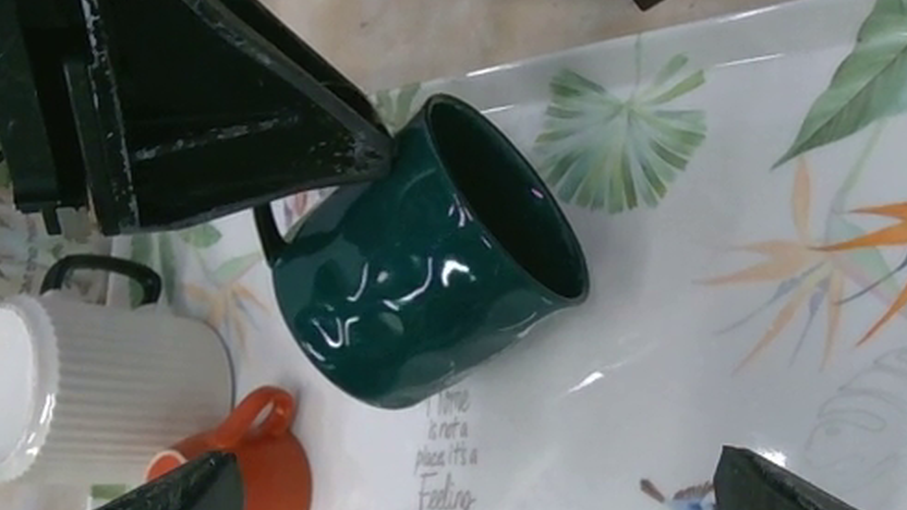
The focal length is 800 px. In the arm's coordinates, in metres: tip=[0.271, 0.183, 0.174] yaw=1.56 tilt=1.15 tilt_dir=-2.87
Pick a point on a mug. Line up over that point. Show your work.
Mug: pixel (429, 259)
Spot straight below the gripper: (716, 489)
Gap right in the image: about -0.060 m
Gap up in the image: about 0.068 m
Image right, in the arm's axes = (cos(yaw), sin(yaw)) = (cos(1.56), sin(1.56)) = (0.011, 1.000)
Image up, in the arm's axes = (-sin(yaw), cos(yaw)) = (-1.000, 0.011)
Move = gap right * image right + gap up * image up = -0.060 * (0.011, 1.000) + 0.068 * (-1.000, 0.011) = (-0.069, -0.059) m
Target = tip + move = (0.271, 0.183) + (-0.069, -0.059) = (0.202, 0.124) m
Distance to move = sqrt((-0.069)^2 + (-0.059)^2) = 0.091 m
Lined up to begin with (within 0.02 m)? 0.091 >= 0.02, so no
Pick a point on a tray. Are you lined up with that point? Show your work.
Tray: pixel (824, 461)
Spot straight below the gripper: (716, 489)
Gap right in the image: about 0.037 m
Gap up in the image: about 0.008 m
Image right, in the arm's axes = (cos(yaw), sin(yaw)) = (cos(1.56), sin(1.56)) = (0.011, 1.000)
Image up, in the arm's axes = (-sin(yaw), cos(yaw)) = (-1.000, 0.011)
Move = gap right * image right + gap up * image up = 0.037 * (0.011, 1.000) + 0.008 * (-1.000, 0.011) = (-0.008, 0.037) m
Target = tip + move = (0.271, 0.183) + (-0.008, 0.037) = (0.263, 0.220) m
Distance to move = sqrt((-0.008)^2 + 0.037^2) = 0.038 m
Lined up (within 0.02 m)? 0.038 >= 0.02, so no
